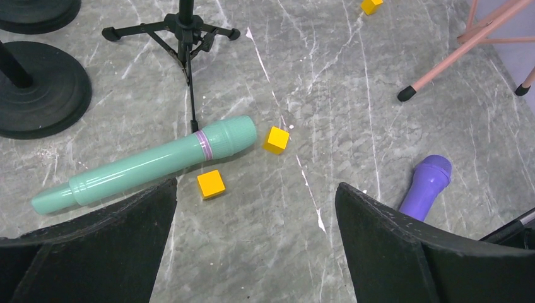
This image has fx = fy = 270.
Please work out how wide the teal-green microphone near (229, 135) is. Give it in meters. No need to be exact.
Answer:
Best guess: 0.03 m.
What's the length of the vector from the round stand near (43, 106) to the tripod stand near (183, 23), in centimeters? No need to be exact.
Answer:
Roughly 17 cm in a straight line.
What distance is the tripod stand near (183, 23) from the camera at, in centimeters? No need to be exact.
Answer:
Estimated at 29 cm.
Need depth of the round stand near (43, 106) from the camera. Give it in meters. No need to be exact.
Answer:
It's 0.29 m away.
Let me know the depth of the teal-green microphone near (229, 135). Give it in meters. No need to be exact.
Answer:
Estimated at 0.31 m.
